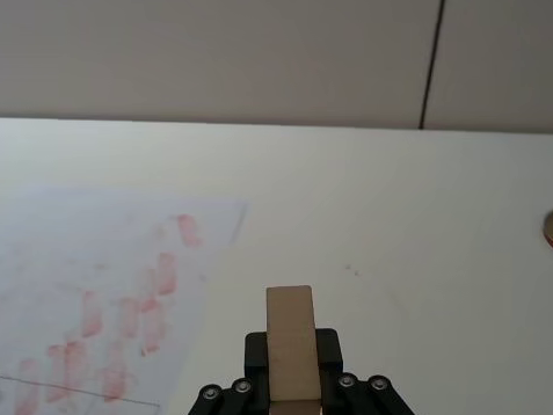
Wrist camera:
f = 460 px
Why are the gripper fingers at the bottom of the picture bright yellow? The gripper fingers are not yellow; they are black.
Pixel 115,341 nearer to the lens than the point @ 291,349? No
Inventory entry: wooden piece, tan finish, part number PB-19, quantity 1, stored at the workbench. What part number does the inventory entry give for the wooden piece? Part number PB-19
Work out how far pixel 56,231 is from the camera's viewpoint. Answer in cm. 37.3
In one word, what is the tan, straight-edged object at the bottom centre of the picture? Block
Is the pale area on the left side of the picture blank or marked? It is marked with reddish smudges.
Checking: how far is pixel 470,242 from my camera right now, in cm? 34.2
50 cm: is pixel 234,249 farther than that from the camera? No
